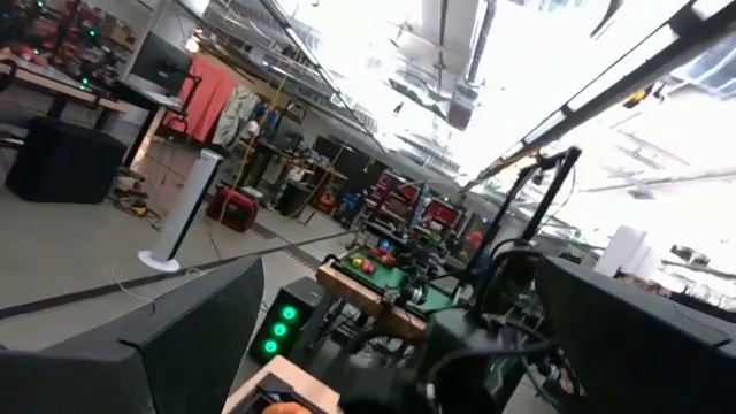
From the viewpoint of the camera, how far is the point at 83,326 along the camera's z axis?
72.04 inches

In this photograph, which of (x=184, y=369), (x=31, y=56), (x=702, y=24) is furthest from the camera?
(x=31, y=56)

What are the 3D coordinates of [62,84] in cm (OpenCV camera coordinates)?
(-229.5, -93.8, 274.8)

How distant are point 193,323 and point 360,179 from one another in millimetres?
5437

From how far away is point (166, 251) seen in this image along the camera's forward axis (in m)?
2.72

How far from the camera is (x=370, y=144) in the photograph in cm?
538.1

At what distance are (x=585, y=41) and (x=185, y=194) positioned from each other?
296.4 cm

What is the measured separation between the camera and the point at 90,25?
10.187 ft

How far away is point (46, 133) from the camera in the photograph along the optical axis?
8.630 ft

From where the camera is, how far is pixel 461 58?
3936 mm

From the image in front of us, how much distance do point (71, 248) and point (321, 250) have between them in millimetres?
3070

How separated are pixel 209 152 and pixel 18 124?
5.224 ft

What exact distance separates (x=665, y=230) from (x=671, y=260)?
14.72 inches

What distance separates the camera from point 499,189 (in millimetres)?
4860

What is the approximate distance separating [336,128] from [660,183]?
13.137ft

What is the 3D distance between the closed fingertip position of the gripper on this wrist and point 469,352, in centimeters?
21.7

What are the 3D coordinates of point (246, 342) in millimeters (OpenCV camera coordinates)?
(-33, 35, 98)

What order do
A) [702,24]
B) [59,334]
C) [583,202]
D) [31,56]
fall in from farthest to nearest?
[583,202] > [31,56] > [59,334] > [702,24]

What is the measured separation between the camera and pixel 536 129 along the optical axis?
315.0cm

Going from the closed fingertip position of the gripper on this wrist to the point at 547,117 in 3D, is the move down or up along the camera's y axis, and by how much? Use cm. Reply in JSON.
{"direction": "up", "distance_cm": 72.0}

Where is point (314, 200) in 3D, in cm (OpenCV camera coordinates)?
(-85.1, -14.6, 569.6)

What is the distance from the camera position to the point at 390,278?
208.0cm

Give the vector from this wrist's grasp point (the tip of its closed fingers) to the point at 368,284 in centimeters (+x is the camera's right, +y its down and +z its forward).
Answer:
(-1.9, 34.3, 170.7)

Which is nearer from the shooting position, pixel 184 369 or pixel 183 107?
pixel 184 369

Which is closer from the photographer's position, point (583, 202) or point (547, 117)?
point (547, 117)

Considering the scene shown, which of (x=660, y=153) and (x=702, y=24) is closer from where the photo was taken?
(x=702, y=24)

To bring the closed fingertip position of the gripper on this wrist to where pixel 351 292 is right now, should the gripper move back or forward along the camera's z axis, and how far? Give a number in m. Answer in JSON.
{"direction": "forward", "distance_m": 1.594}
